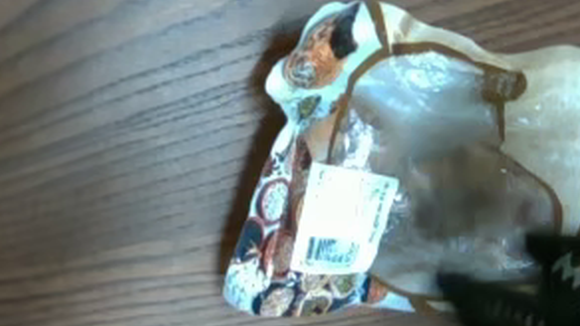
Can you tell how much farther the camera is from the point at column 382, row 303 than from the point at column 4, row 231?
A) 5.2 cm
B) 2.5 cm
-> A
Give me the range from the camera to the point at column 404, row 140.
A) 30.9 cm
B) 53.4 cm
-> A
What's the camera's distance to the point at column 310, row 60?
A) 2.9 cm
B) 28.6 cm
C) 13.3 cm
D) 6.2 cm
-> B
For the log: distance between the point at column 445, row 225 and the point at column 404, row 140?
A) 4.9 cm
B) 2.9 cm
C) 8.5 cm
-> A
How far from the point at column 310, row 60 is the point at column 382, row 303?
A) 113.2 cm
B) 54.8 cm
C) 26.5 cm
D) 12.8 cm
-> D
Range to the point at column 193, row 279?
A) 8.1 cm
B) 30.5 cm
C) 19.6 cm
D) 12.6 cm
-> B
